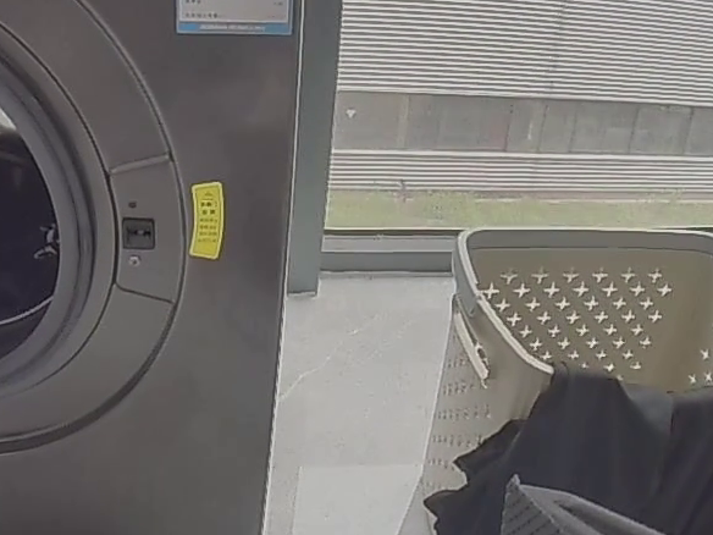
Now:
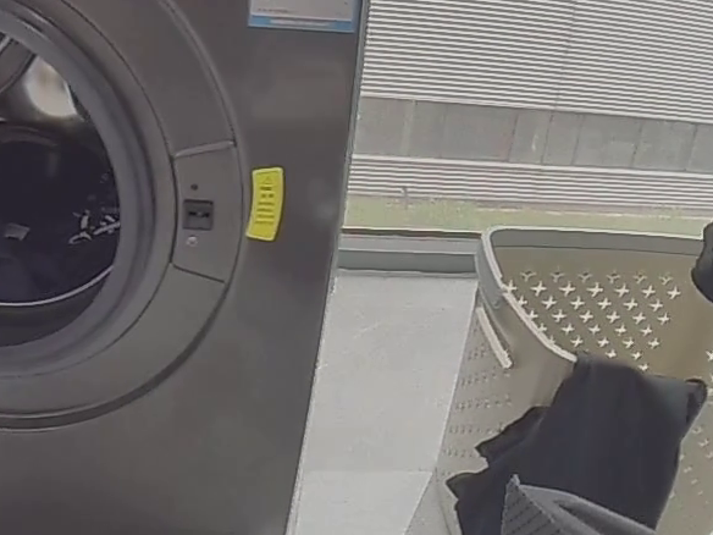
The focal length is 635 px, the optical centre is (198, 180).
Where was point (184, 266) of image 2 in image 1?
[129, 287]
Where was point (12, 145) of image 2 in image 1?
out of view
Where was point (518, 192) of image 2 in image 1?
[516, 182]
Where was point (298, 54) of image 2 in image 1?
[232, 60]
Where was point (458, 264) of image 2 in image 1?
[442, 263]
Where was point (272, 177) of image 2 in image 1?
[212, 192]
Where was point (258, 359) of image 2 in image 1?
[214, 381]
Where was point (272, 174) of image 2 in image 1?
[212, 188]
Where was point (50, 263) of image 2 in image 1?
[11, 281]
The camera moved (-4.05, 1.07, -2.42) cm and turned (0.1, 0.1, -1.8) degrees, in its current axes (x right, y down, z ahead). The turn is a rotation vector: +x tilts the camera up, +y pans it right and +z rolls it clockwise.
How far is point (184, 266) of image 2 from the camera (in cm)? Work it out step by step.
Same point in image 1: (129, 287)
Lens distortion: small
With the camera's turn undone = (129, 287) rotated by (-0.1, -0.1, 1.8) degrees = (125, 286)
Parallax in x = 125 - 184 = -59 px
Pixels from centre = 125 - 198 = -73 px
Depth = (focal length * move right - pixels from centre * move ahead) / parallax = (635 * (-4.05) - (-73) * (-2.42)) / (-59) = (-2571.75 - 176.66) / (-59) = -2748.41 / (-59) = 46.6 cm
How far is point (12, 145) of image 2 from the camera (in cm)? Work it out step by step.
Same point in image 1: out of view, so can't triangulate
Estimated depth ≈ 75.3 cm
